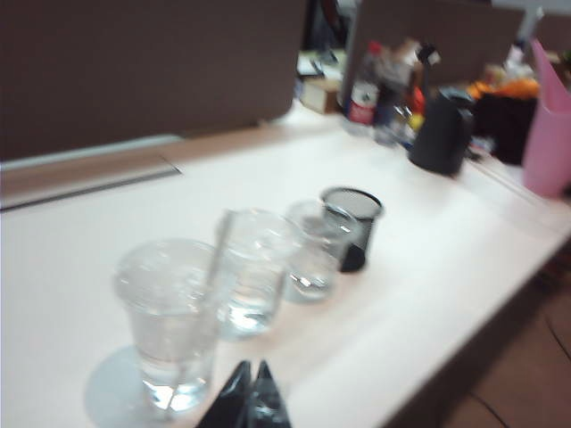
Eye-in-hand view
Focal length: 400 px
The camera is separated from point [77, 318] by 0.464 metres.
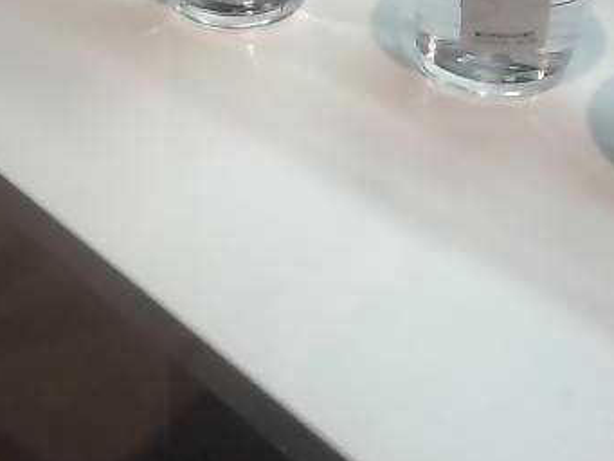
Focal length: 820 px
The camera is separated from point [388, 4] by 0.391 metres.
